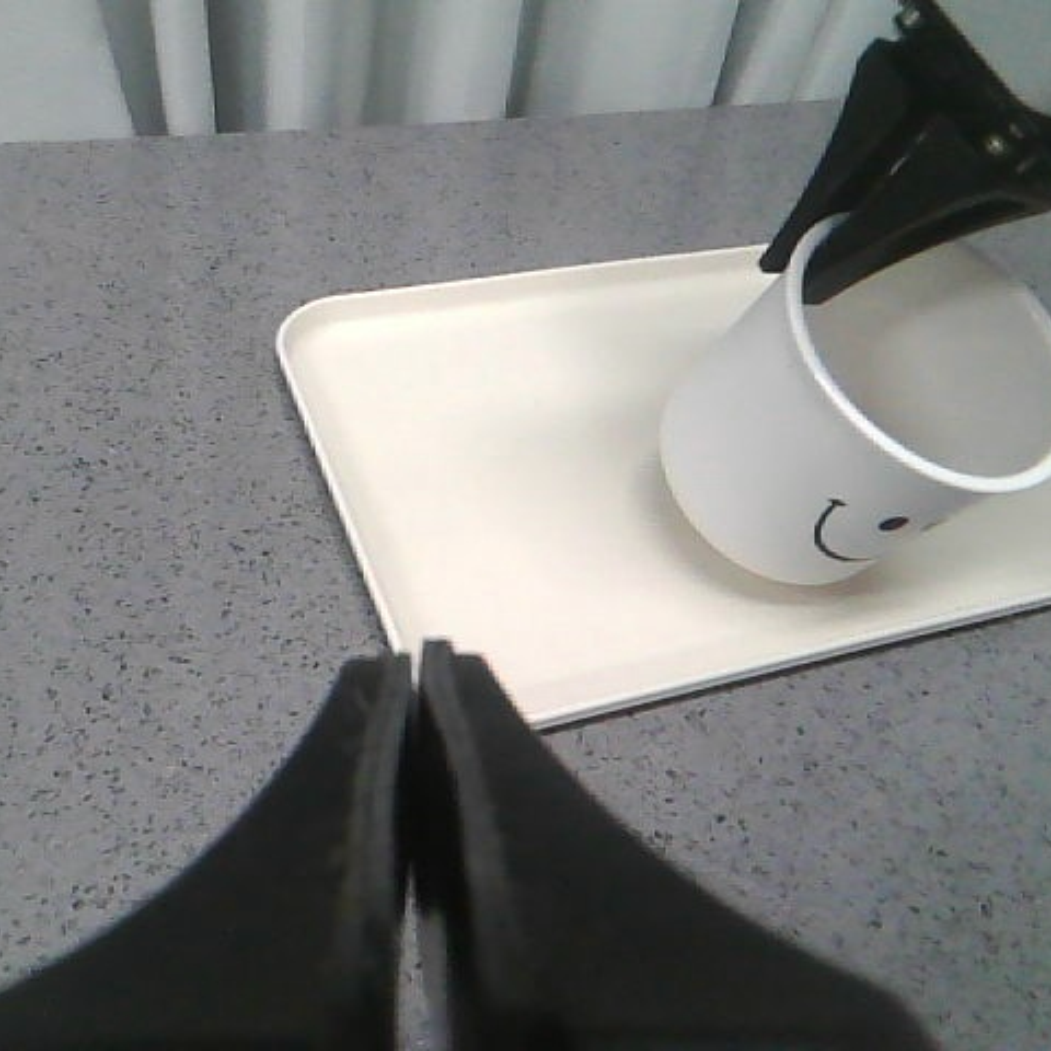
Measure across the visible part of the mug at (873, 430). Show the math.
Real size ≈ 8.5 cm
Endpoints: (790, 262), (923, 530)
Apparent size = √((923 − 790)² + (530 − 262)²) = 299 px
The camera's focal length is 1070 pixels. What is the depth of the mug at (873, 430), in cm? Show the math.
Distance from the camera = focal length × real size / apparent size = 1070 × 8.5 / 299 = 30.4 cm
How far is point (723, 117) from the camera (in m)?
0.652
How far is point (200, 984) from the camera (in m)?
0.060
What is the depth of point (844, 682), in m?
0.346
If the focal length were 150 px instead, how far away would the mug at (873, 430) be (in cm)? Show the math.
Distance from the camera = focal length × real size / apparent size = 150 × 8.5 / 299 = 4.3 cm
